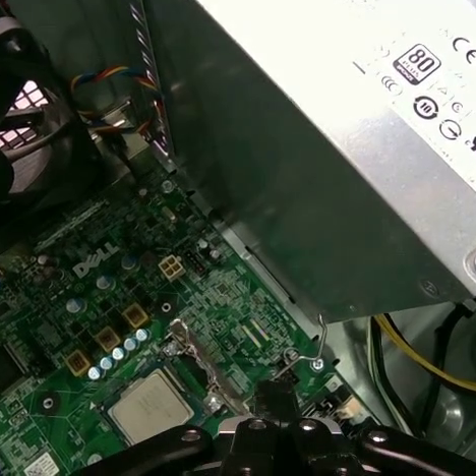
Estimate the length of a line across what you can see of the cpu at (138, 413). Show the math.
Physical span ≈ 3.4 cm
Edge pixels: (117, 426), (178, 391)
Span in pixels = sqrt((178 - 117)^2 + (426 - 391)^2) = 70 px
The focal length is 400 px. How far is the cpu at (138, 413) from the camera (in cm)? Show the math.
Distance from the camera = focal length * physical span / span in pixels = 400 * 3.4 / 70 = 19.4 cm
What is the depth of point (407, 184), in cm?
9.6
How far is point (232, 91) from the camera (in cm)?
12.3
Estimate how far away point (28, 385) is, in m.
0.205
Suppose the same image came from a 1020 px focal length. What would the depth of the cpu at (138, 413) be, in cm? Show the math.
Distance from the camera = focal length * physical span / span in pixels = 1020 * 3.4 / 70 = 49.5 cm
